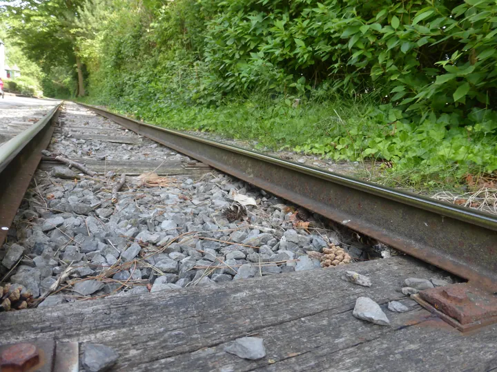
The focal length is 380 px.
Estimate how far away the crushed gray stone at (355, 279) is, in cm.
47.5
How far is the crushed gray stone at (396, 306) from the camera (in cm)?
42.2
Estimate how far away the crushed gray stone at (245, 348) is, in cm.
34.3
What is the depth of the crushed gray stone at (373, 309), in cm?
40.1
